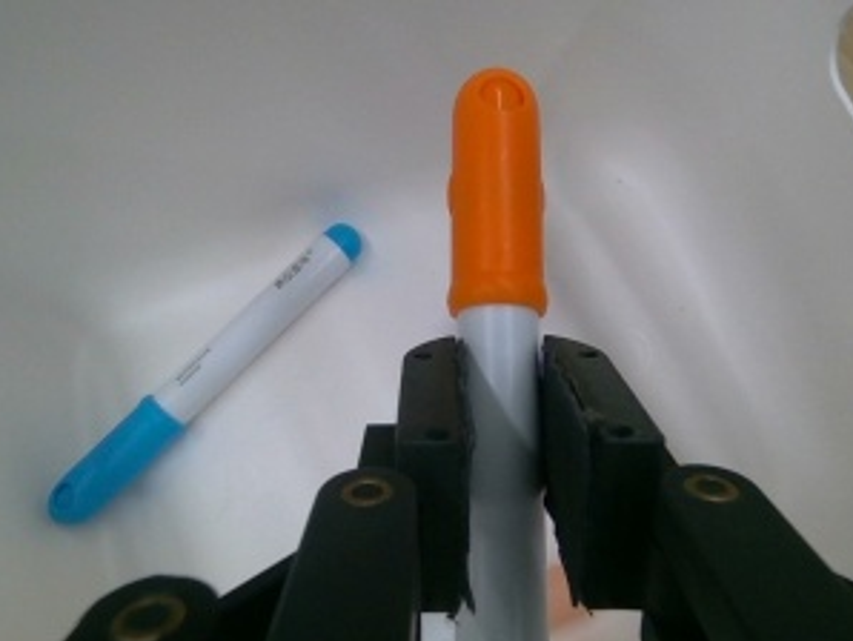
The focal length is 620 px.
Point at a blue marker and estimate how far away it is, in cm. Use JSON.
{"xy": [204, 370], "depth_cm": 20.9}
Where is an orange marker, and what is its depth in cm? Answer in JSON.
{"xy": [499, 201], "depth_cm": 10.7}
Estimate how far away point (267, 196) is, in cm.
20.2
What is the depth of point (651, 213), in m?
0.229
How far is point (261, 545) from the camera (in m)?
0.205
